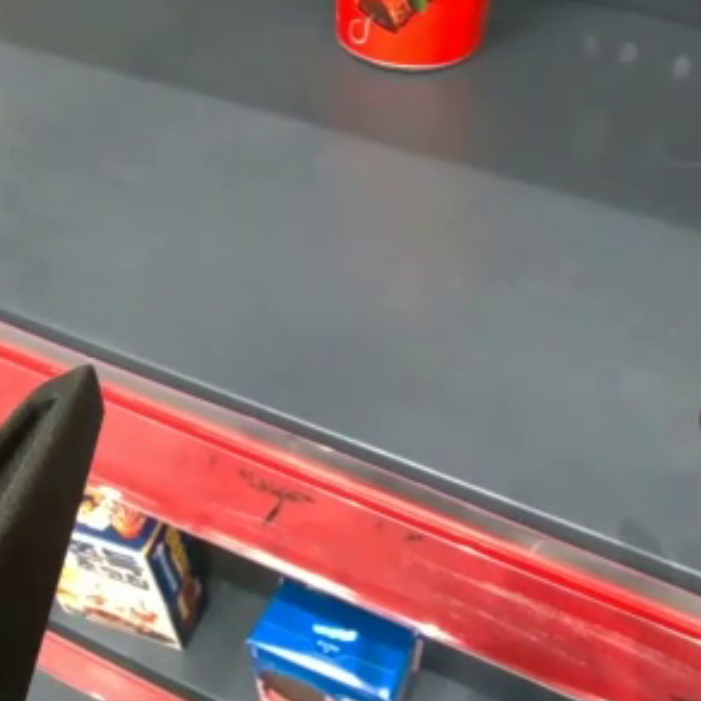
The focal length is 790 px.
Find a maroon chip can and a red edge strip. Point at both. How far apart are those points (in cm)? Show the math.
Maroon chip can: at (411, 27), depth ≈ 35.5 cm
Red edge strip: at (529, 613), depth ≈ 25.9 cm
Difference in the image plane ≈ 24.4 cm
Depth difference = 35.5 - 25.9 = 9.6 cm
Straight-line distance = sqrt(difference in the image plane^2 + depth difference^2) = sqrt(24.4^2 + 9.6^2) = 26.2 cm
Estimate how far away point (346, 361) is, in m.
0.273
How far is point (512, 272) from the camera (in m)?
0.302
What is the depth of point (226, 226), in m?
0.309
